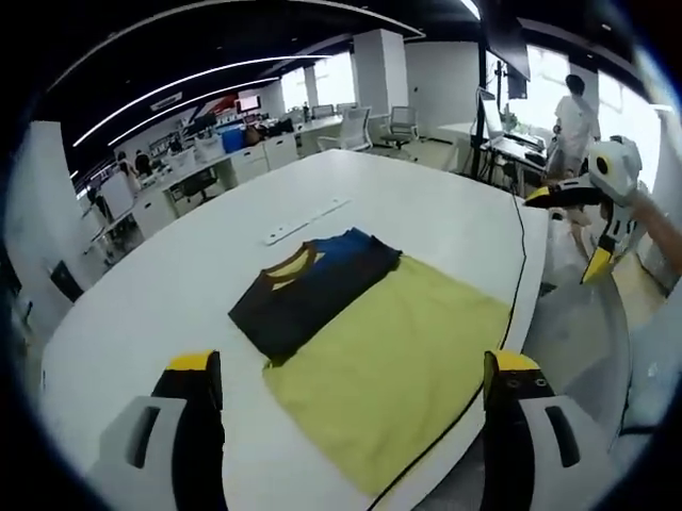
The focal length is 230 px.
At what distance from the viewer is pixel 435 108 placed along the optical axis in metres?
3.83

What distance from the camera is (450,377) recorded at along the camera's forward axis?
0.26m

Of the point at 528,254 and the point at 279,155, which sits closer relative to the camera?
the point at 528,254

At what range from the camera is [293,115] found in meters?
3.04

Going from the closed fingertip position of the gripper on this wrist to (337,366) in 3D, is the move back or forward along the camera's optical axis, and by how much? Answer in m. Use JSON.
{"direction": "forward", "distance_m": 0.169}

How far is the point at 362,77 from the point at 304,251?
14.793 ft

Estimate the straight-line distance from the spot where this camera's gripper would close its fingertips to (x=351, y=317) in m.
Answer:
0.24

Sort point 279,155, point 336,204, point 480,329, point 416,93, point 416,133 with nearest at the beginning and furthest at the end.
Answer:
point 480,329 → point 336,204 → point 279,155 → point 416,133 → point 416,93

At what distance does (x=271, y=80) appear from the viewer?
5.27 metres

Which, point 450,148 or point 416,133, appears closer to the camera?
point 416,133

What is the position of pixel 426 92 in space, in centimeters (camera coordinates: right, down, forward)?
(164.9, -358.9, 370.6)

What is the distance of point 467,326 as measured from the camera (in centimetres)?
31.4

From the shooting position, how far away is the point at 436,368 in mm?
272

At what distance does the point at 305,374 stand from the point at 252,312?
161mm

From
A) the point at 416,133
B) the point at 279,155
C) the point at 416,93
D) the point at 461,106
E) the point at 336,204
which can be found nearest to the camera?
the point at 336,204

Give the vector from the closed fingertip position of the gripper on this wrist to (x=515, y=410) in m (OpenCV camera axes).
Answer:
(0.060, 0.003, -0.076)

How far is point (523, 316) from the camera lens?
304mm

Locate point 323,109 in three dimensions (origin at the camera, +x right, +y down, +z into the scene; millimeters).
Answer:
(-541, -2943, 3745)

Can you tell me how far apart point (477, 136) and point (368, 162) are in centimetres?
53.8

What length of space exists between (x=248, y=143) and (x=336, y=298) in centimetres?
236.8

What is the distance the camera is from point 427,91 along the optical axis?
3.67 meters

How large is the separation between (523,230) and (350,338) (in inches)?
21.43

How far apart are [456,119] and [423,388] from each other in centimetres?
507.9

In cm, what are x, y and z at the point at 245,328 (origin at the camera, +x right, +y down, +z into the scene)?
(-18.3, 12.3, 34.8)

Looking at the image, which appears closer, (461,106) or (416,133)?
(416,133)

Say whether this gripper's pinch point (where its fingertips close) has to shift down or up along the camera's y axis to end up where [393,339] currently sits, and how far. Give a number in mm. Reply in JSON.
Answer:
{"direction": "down", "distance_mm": 72}

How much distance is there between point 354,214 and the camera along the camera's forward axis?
612 millimetres
